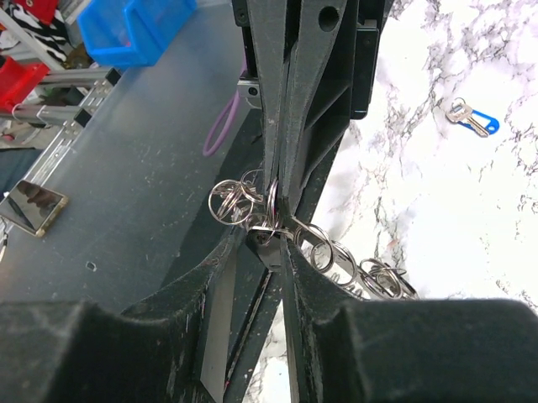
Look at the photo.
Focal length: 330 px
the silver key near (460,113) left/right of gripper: right
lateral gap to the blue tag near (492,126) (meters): 0.243 right
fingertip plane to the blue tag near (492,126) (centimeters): 20.4
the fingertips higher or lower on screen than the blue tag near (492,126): lower
